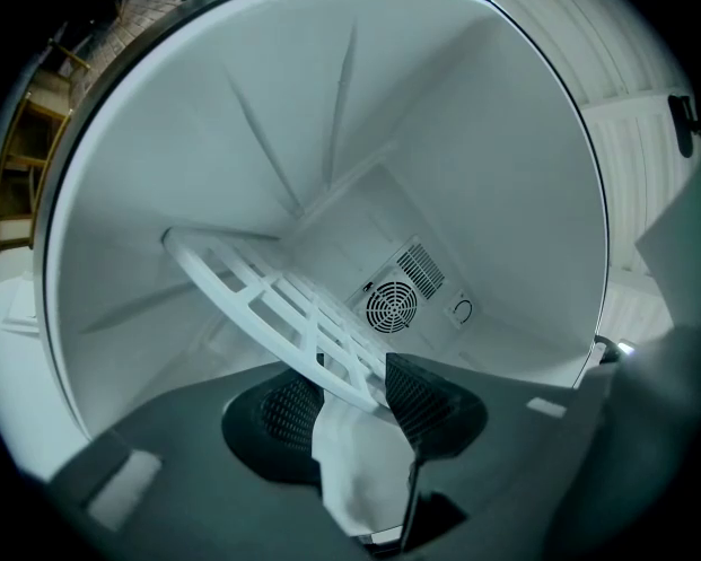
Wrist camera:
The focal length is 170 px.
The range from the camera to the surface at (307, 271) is 223 millimeters.
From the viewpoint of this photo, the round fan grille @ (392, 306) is 241 millimeters away.
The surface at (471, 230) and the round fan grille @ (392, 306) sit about 147 millimeters from each other.
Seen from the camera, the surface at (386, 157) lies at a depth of 192 millimeters.
